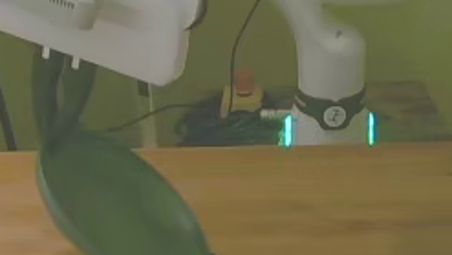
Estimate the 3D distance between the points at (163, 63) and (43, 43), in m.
0.110
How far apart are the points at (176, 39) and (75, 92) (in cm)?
11.3
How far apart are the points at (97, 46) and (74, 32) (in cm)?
2.3
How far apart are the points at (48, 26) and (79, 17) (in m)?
0.030
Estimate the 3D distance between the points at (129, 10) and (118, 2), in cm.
1.0
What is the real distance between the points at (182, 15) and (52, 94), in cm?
14.0
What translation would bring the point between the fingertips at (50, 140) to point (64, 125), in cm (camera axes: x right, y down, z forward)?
1.5, -1.2, -0.8
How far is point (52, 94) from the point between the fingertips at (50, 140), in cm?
4.9
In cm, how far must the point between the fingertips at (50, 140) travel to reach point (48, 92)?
5.1
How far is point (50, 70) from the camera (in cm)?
60.3
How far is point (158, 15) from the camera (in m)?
0.550
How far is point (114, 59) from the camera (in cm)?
57.5
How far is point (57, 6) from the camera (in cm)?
57.0
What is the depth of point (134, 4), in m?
0.555
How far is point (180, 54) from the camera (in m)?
0.573
